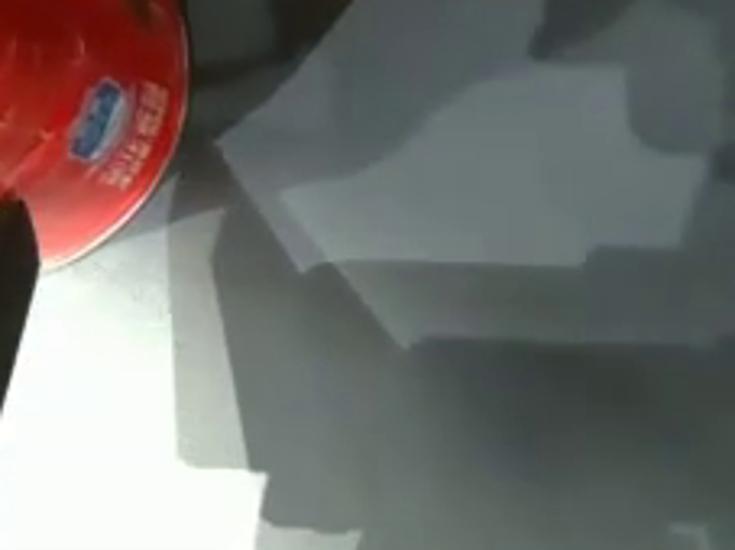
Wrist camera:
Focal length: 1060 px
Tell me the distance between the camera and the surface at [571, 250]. 7 in
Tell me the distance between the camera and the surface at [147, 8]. 6 in
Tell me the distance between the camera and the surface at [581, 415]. 7 in
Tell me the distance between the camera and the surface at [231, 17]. 8 in
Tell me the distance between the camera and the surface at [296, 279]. 8 in
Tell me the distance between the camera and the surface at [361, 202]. 8 in
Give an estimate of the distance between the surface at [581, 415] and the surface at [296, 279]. 2 in
